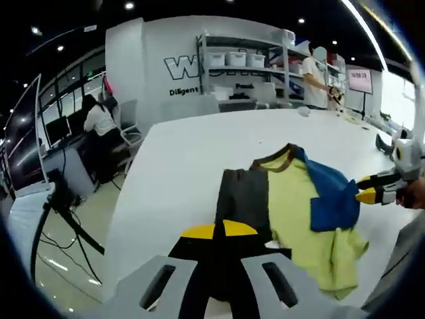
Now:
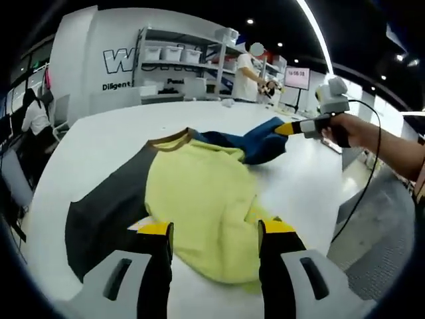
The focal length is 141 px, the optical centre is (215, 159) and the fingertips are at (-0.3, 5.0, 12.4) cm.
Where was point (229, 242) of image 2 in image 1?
[338, 261]
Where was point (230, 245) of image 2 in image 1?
[338, 263]
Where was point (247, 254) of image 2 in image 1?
[347, 269]
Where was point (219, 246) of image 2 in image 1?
[331, 263]
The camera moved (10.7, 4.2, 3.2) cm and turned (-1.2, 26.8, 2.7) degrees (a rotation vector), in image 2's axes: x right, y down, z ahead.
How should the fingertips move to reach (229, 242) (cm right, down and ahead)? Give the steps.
Match in image 1: (338, 261)
Lens distortion: too large to triangulate
Estimated depth ≈ 14.0 cm
Right of the camera ≈ 1.6 cm
Down from the camera ≈ 9.5 cm
From the fingertips = (right, down, depth) − fingertips = (1.6, 9.5, 14.0) − (-0.3, 5.0, 12.4) = (1.9, 4.5, 1.6) cm
Between the fingers? no
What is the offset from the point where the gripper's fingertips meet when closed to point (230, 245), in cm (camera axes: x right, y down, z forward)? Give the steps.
Match in image 1: (338, 263)
Lens distortion: too large to triangulate
Estimated depth ≈ 13.8 cm
Right of the camera ≈ 1.6 cm
Down from the camera ≈ 9.7 cm
From the fingertips = (right, down, depth) − fingertips = (1.6, 9.7, 13.8) − (-0.3, 5.0, 12.4) = (1.9, 4.7, 1.4) cm
Between the fingers? no
